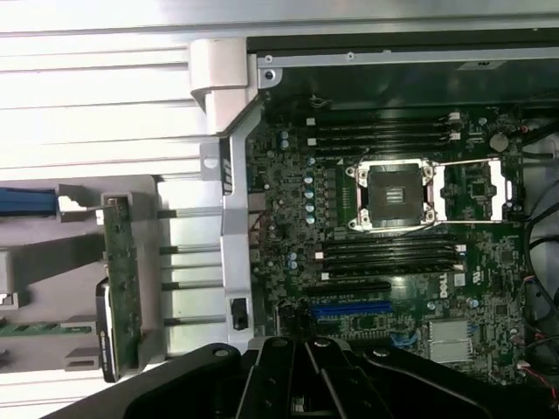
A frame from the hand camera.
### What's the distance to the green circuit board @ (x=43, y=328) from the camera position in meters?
0.351 metres

